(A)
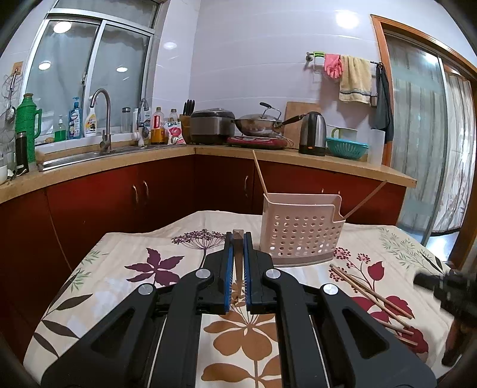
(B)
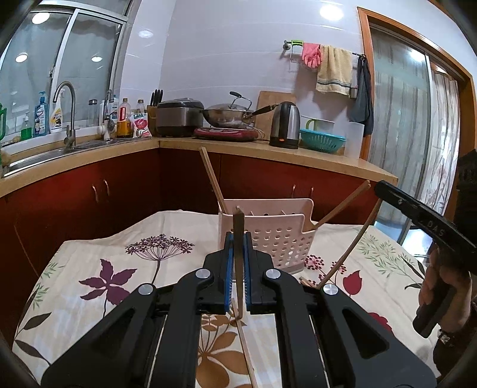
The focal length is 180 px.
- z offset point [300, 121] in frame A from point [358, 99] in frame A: 261 millimeters
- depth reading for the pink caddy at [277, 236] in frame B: 298 millimeters
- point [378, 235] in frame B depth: 491 millimeters
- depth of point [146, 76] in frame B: 1188 millimeters
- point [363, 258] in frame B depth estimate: 385 millimeters
